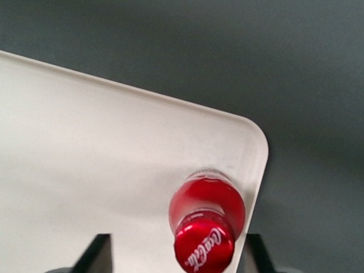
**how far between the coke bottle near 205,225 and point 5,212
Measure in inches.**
My estimate is 10.5in.

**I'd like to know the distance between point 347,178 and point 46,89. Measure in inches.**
Roughly 12.8in.

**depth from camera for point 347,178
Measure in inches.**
12.5in from the camera.

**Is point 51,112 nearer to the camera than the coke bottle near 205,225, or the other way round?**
The coke bottle near 205,225 is in front.

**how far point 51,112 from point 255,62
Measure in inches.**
Just about 8.6in.

